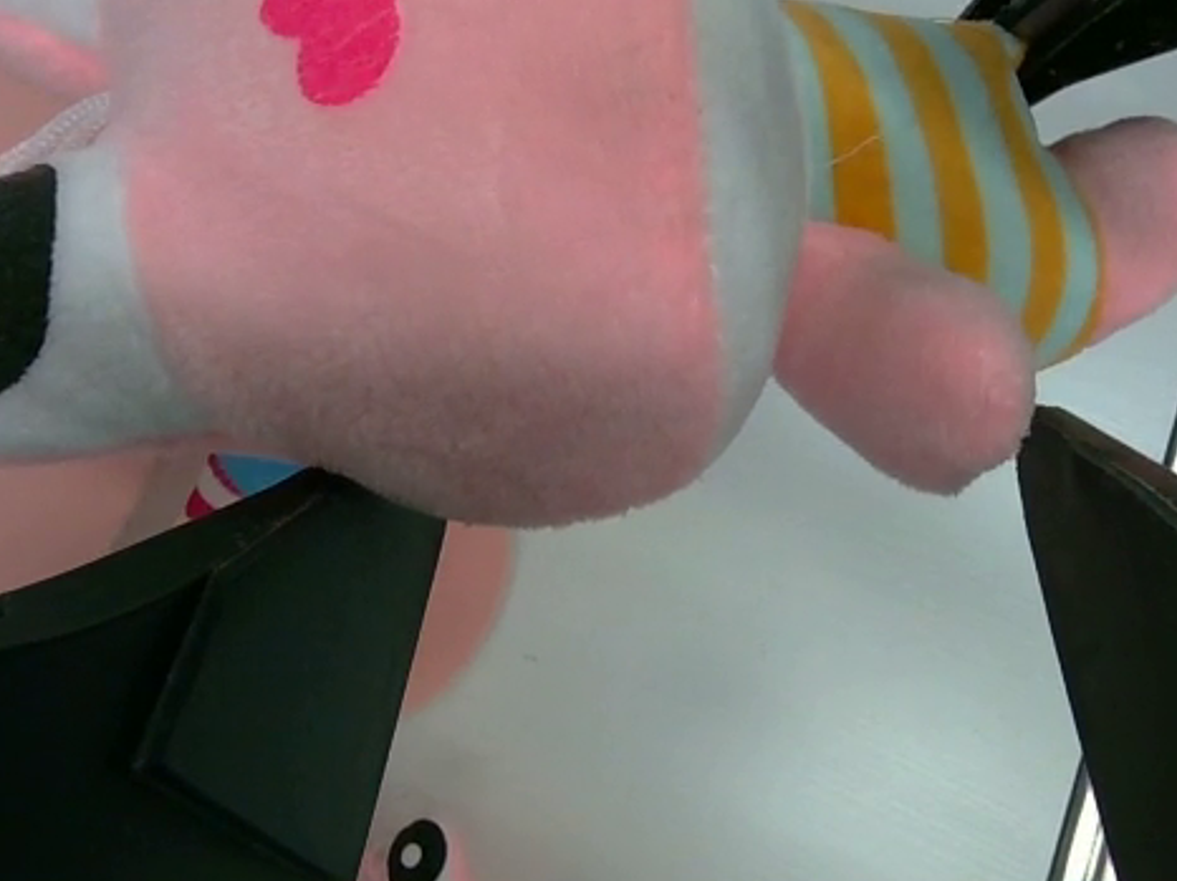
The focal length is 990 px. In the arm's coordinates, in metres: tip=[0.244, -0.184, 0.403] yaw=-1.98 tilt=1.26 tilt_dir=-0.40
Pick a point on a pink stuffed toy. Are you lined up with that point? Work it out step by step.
Pink stuffed toy: pixel (455, 200)
Going straight down, the gripper lands at: (731, 436)
Error right in the picture ≈ -0.026 m
Error up in the picture ≈ 0.006 m
Picture right, in the arm's axes = (cos(yaw), sin(yaw)) = (cos(-1.98), sin(-1.98)) = (-0.398, -0.917)
Picture up, in the arm's axes = (-sin(yaw), cos(yaw)) = (0.917, -0.398)
Move = error right × picture right + error up × picture up = -0.026 × (-0.398, -0.917) + 0.006 × (0.917, -0.398) = (0.016, 0.021) m
Goal = tip + move = (0.244, -0.184) + (0.016, 0.021) = (0.260, -0.163) m
Length of the move = √(0.016² + 0.021²) = 0.026 m
Lined up (within 0.02 m)? 0.026 ≥ 0.02, so no
